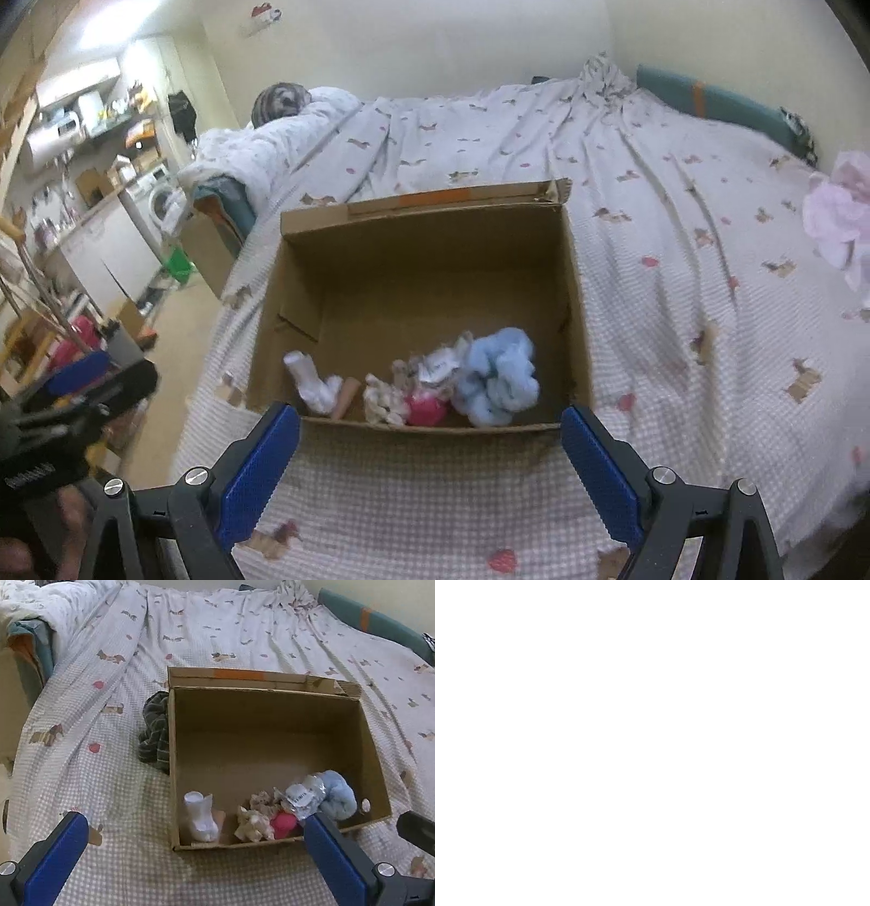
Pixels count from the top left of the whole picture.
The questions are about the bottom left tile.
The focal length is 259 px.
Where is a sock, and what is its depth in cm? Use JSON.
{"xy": [201, 815], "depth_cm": 28.6}
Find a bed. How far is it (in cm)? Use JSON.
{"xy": [241, 636], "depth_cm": 91.6}
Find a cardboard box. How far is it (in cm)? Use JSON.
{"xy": [267, 742], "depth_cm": 40.4}
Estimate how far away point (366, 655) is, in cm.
92.4
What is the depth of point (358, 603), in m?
1.129
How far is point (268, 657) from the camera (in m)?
0.769
